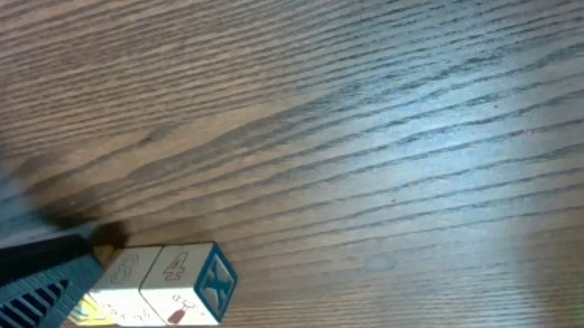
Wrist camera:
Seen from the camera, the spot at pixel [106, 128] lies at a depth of 22.3 centimetres.
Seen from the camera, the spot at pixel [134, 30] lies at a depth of 18.7 centimetres.
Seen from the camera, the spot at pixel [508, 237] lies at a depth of 20.3 centimetres.
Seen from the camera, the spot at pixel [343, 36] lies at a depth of 16.7 centimetres.
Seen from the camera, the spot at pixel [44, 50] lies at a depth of 20.4 centimetres.
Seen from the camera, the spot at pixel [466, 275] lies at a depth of 22.4 centimetres.
